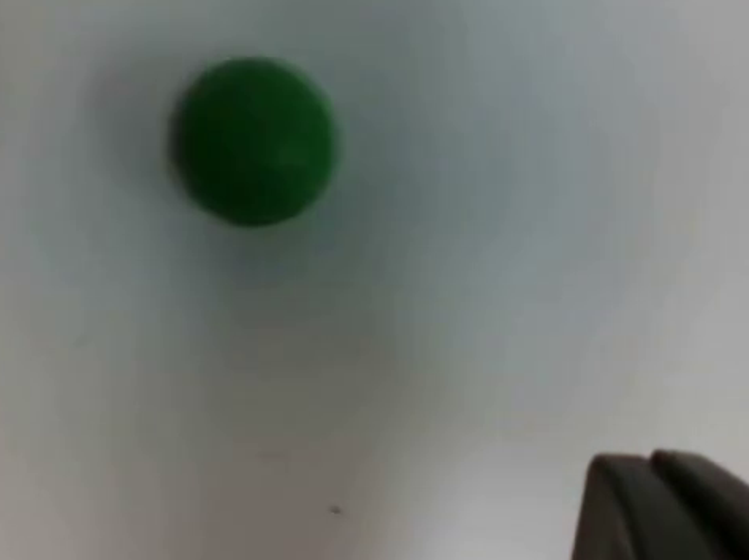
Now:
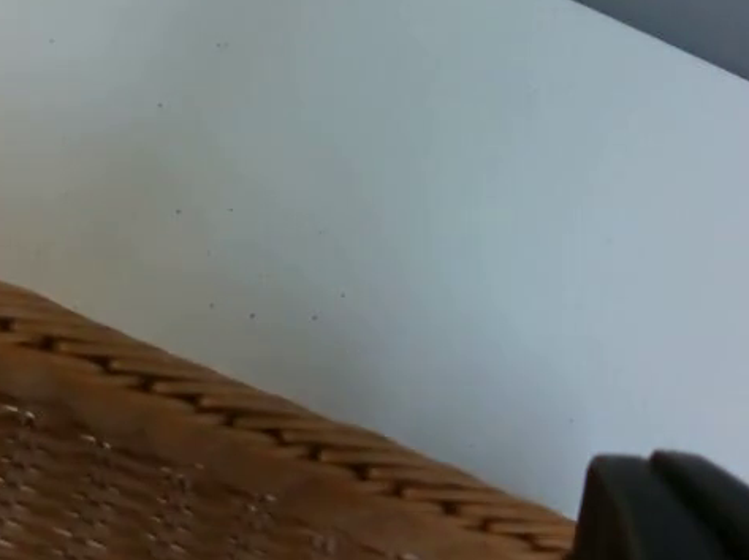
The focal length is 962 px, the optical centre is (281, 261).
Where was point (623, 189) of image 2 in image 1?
out of view
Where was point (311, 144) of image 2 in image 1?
out of view
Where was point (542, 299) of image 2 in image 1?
out of view
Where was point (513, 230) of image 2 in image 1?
out of view
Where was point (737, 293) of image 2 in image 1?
out of view
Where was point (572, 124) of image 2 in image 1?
out of view
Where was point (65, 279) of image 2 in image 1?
out of view
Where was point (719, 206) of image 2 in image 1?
out of view
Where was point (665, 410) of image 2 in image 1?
out of view
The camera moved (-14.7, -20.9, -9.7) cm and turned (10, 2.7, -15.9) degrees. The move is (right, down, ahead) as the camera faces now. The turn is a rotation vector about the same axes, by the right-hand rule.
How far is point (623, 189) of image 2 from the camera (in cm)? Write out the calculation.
In image 1: out of view, so can't triangulate
Depth by eye ≈ 42.9 cm
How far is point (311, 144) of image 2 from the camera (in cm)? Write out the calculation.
In image 1: out of view, so can't triangulate
Depth by eye ≈ 42.7 cm
